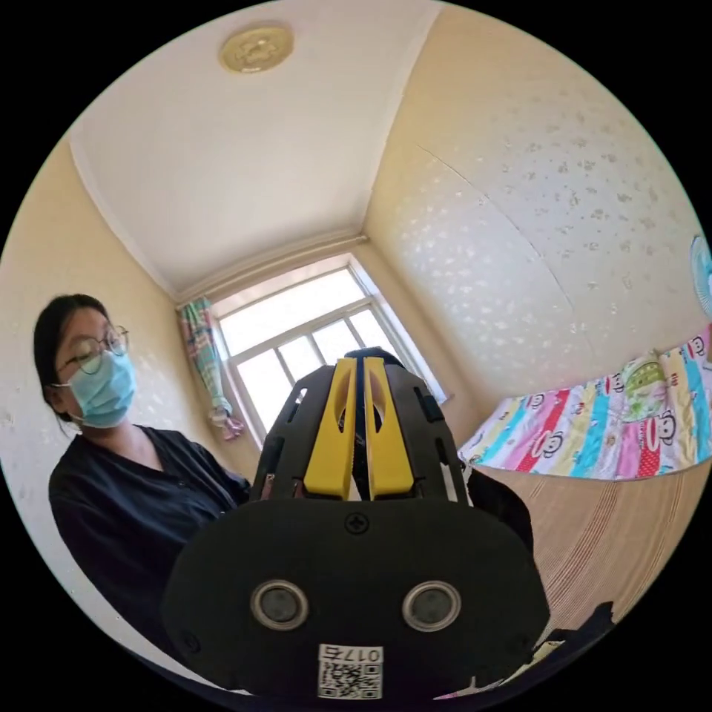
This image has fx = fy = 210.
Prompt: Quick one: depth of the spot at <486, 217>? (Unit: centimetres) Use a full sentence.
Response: The spot at <486, 217> appears at a camera distance of 110cm.

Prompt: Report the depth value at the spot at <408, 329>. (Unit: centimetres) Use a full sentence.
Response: The camera is separated from the spot at <408, 329> by 212cm.

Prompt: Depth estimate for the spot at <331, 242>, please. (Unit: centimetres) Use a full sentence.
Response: The spot at <331, 242> has a depth from the camera of 222cm.

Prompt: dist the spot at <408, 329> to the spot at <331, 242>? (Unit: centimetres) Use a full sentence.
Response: The Euclidean distance from the spot at <408, 329> to the spot at <331, 242> measures 137cm.

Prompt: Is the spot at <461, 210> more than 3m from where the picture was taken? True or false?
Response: false

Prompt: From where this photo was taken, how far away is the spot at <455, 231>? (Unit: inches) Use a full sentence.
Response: The distance from the camera to the spot at <455, 231> is 55in.

